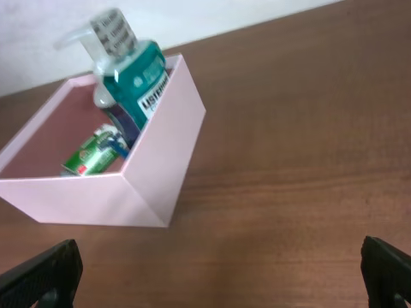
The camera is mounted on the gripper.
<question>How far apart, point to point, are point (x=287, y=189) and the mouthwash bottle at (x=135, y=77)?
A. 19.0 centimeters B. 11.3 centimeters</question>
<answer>A</answer>
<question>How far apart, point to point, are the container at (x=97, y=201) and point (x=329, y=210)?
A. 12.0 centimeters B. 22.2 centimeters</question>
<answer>B</answer>
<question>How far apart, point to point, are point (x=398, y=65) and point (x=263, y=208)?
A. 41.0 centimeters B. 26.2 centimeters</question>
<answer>B</answer>
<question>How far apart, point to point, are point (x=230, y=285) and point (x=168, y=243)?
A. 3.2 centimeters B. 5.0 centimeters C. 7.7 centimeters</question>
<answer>C</answer>
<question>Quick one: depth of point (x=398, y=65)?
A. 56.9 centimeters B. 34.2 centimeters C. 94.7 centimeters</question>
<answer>B</answer>
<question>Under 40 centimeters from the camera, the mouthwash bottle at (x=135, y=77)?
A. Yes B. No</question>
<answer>A</answer>
